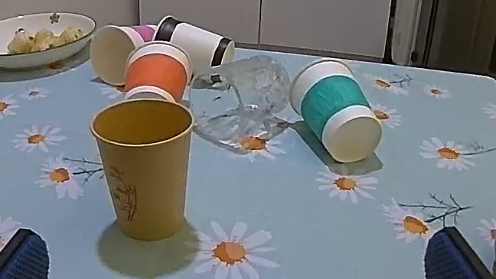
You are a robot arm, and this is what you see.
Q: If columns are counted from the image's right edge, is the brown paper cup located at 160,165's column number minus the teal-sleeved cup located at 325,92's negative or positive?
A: positive
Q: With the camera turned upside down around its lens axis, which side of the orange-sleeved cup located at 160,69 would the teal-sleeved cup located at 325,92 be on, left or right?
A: left
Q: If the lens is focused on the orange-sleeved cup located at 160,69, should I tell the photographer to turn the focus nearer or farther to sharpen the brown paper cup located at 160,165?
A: nearer
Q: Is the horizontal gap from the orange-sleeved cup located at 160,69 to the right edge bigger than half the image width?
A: yes
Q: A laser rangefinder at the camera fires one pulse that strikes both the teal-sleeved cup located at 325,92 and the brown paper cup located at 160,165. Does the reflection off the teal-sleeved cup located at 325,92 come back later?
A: yes
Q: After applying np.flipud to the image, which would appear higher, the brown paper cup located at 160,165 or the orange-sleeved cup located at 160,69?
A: the brown paper cup
